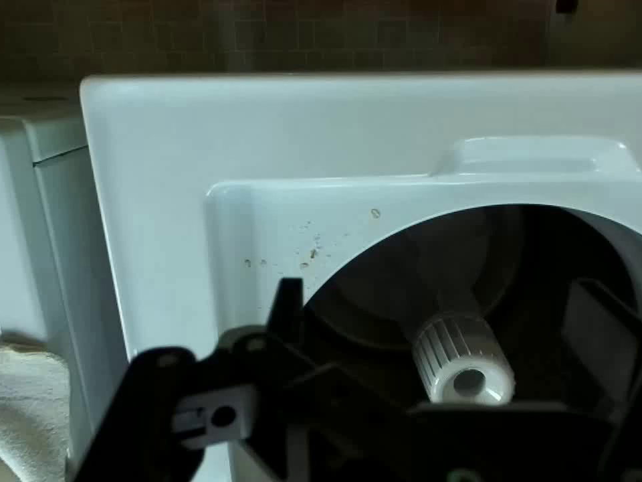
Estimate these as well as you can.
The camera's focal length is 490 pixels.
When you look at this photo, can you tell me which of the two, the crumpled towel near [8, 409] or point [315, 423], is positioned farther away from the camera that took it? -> The crumpled towel near [8, 409] is further.
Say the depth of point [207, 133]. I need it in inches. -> 14.6in.
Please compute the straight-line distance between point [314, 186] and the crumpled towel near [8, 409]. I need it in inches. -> About 12.8in apart.
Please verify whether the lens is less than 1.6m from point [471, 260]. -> yes
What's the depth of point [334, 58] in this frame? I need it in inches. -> 42.7in or so.
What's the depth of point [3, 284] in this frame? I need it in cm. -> 41.4cm.
